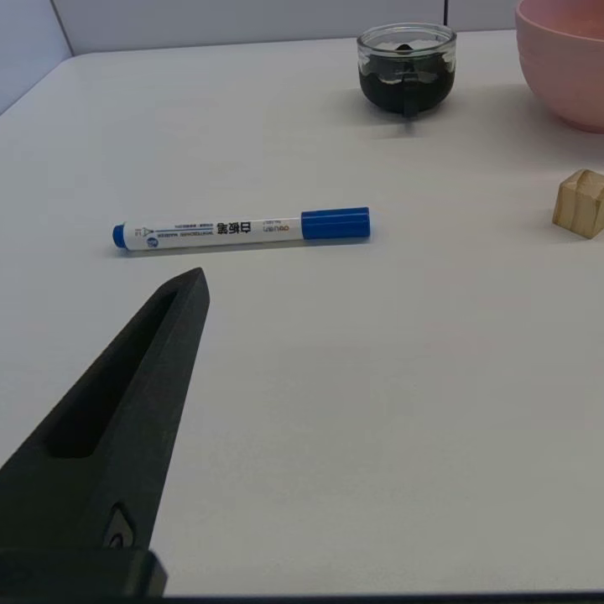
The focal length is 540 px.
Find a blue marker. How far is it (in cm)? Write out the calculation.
Position in the image: (323, 223)
Endpoints: (113, 236), (369, 222)
Span in the image = √((369 − 113)² + (236 − 222)²) = 256 px
Real span ≈ 14.3 cm
Distance = focal length × real span / span in the image = 540 × 14.3 / 256 = 30.2 cm
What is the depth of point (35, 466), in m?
0.07
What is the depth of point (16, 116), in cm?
47.1
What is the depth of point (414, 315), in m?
0.26
